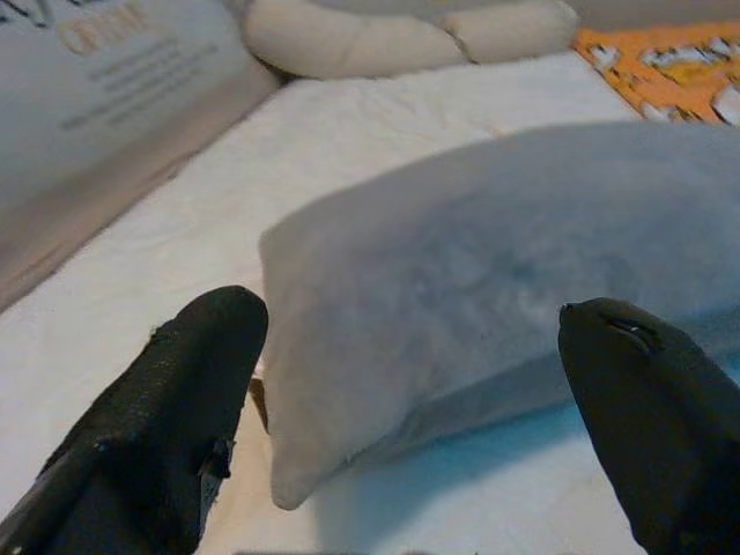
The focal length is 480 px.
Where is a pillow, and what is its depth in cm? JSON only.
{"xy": [507, 31], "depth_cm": 100.1}
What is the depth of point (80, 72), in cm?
64.1
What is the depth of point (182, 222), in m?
0.63
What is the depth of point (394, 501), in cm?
29.3
